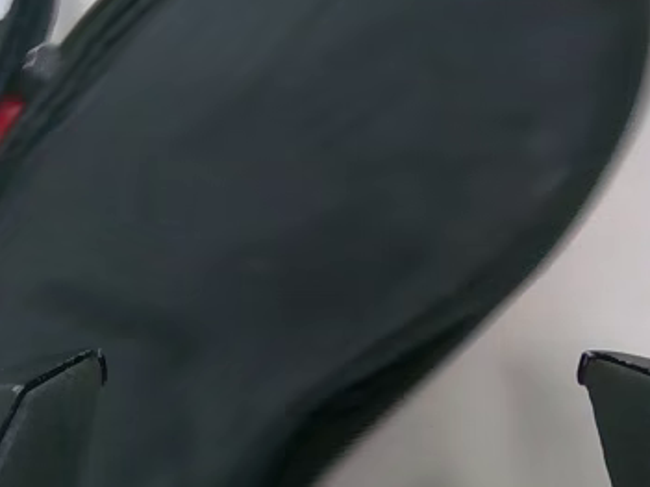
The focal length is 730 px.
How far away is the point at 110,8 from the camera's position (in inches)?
9.29

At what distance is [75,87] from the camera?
0.220 m

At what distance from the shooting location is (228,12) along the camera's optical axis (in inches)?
8.68

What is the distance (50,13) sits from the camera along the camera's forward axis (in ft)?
0.819

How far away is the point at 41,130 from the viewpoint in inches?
8.43

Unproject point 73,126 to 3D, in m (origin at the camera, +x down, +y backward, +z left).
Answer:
(-0.033, -0.208, 0.072)

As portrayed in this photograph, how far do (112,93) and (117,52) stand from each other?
0.017 meters

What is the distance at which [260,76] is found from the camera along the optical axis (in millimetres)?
191

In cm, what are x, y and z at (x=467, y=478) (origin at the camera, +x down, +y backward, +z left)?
(3.8, -11.7, -2.3)

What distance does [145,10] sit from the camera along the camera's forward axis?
0.232 metres

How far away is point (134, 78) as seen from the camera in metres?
0.215

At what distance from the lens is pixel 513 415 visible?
119mm

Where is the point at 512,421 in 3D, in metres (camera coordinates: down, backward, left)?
(0.029, -0.119, -0.030)
